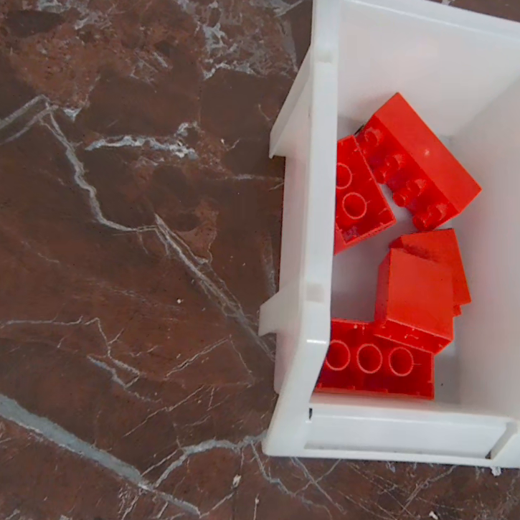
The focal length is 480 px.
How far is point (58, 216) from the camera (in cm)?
23.2
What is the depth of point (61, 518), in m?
0.207
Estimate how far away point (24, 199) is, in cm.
23.0
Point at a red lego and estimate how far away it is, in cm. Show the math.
Location: (415, 167)
Edge pixels: (371, 117), (456, 215)
Apparent span = √((456 − 371)² + (215 − 117)²) = 130 px
Actual span ≈ 6.2 cm
Depth = focal length × actual span / apparent span = 480 × 6.2 / 130 = 22.9 cm
